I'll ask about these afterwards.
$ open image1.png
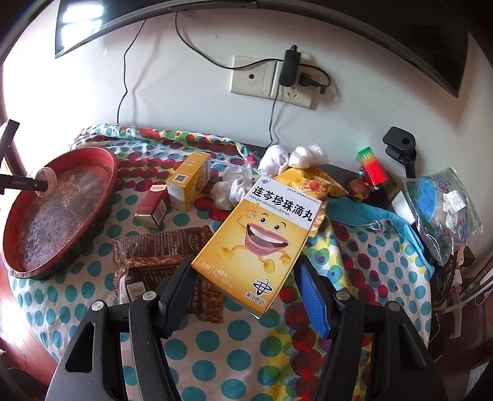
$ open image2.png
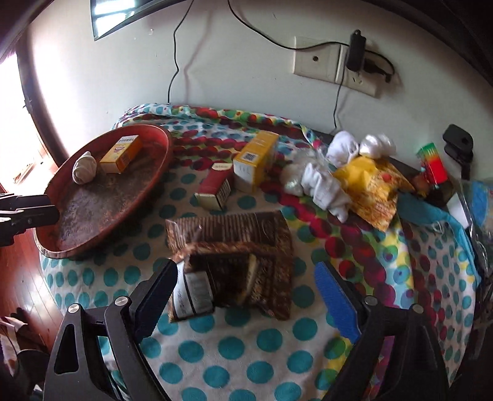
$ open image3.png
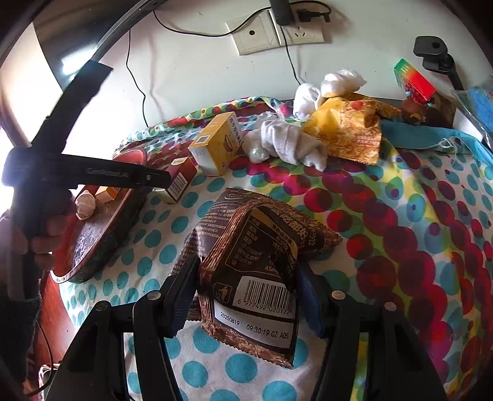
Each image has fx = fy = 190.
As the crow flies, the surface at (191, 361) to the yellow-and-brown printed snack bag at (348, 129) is 27 centimeters.
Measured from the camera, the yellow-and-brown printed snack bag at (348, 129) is 18 centimeters away.
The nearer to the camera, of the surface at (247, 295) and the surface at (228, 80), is the surface at (247, 295).
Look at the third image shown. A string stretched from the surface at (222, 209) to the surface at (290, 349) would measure 10 centimeters.
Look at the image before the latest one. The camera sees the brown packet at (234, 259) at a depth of 15 centimeters.
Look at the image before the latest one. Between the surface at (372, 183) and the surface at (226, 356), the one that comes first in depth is the surface at (226, 356).
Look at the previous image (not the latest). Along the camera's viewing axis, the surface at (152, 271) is 19 centimeters out.
